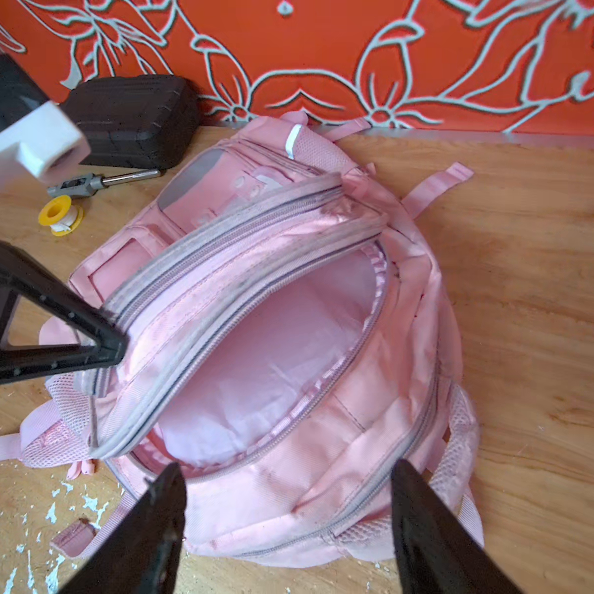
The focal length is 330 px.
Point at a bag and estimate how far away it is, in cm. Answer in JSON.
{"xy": [267, 285], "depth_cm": 17.3}
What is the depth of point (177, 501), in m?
0.086
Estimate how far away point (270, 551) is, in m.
0.200
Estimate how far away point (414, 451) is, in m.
0.210
